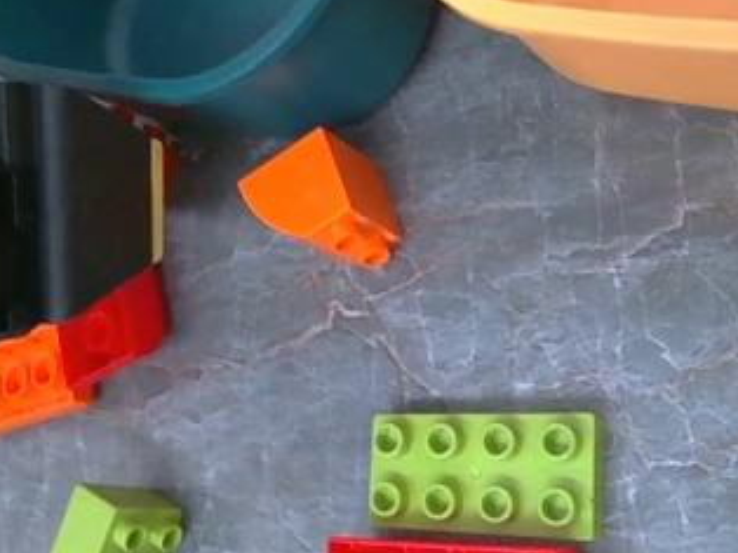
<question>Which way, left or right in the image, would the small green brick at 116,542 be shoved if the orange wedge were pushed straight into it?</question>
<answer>left</answer>
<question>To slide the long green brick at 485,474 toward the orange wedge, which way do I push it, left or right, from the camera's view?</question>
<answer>left</answer>
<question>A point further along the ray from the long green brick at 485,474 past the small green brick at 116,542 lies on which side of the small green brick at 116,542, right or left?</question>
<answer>left</answer>
